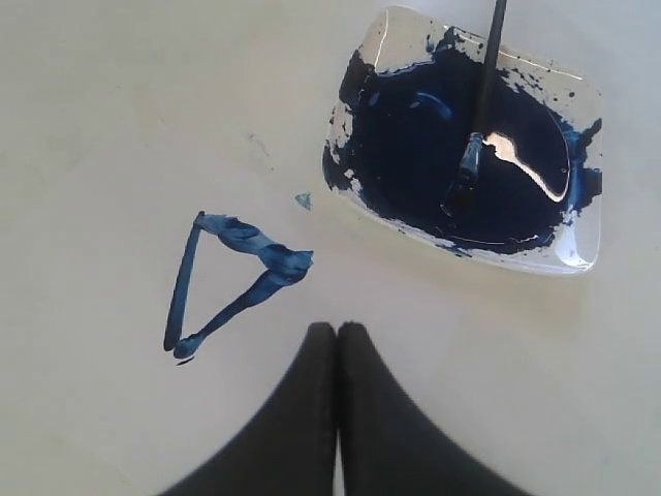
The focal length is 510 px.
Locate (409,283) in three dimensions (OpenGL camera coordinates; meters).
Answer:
(0.060, -0.044, -0.383)

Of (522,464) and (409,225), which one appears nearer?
(522,464)

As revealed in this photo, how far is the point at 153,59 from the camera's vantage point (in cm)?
43.8

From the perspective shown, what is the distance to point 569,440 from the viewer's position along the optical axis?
0.346 meters

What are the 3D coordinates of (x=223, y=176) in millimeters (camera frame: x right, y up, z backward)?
(-83, 38, -397)

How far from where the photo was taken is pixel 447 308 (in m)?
0.378

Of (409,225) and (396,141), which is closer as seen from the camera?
(409,225)

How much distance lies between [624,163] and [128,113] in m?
0.441

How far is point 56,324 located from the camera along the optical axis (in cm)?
32.6

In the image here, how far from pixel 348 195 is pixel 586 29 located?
1.244ft

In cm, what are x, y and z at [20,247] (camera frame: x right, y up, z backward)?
(-20.7, -1.5, -34.4)

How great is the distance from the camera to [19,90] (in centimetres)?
40.0

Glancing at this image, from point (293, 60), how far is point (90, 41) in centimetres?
17.3

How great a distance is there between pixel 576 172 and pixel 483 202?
99 mm

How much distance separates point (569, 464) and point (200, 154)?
0.342 m

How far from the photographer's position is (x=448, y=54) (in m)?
0.491

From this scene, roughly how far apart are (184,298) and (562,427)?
0.891 feet

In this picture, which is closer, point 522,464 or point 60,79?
point 522,464

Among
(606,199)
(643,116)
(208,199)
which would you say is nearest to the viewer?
(208,199)

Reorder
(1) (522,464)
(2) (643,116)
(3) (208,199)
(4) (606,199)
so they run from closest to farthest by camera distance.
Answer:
(1) (522,464)
(3) (208,199)
(4) (606,199)
(2) (643,116)

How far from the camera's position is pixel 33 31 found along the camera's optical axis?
430 millimetres

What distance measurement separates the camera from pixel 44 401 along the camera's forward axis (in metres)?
0.305

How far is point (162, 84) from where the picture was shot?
16.84 inches
